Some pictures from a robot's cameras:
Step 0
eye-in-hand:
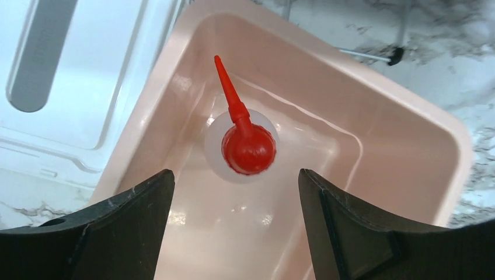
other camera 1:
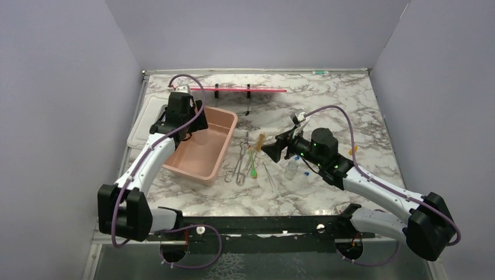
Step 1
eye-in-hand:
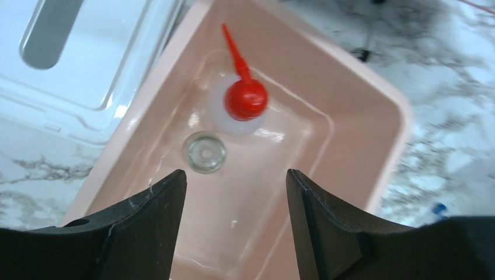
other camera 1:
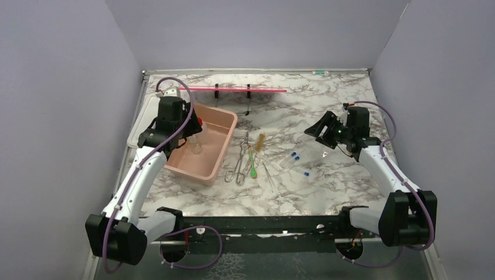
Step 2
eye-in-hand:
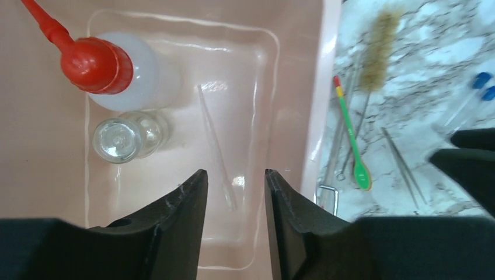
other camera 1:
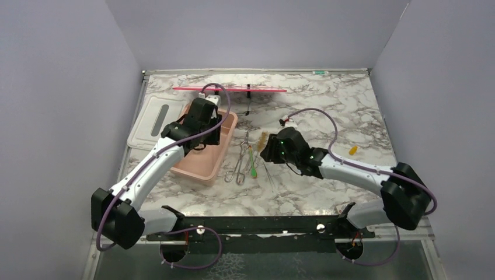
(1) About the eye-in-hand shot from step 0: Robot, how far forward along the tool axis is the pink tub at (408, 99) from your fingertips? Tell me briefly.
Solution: Close to 43 mm.
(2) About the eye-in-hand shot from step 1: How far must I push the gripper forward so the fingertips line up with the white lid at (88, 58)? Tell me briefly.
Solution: About 172 mm along the axis.
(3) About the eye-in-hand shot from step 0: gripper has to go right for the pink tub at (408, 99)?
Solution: yes
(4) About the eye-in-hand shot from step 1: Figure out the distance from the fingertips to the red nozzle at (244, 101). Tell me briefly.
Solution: It's 62 mm.
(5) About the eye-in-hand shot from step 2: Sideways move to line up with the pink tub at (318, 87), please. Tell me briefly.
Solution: 49 mm right, more or less.
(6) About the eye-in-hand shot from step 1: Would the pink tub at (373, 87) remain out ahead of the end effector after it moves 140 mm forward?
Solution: no
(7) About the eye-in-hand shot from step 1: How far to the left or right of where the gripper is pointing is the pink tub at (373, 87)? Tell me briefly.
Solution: Probably 116 mm right.
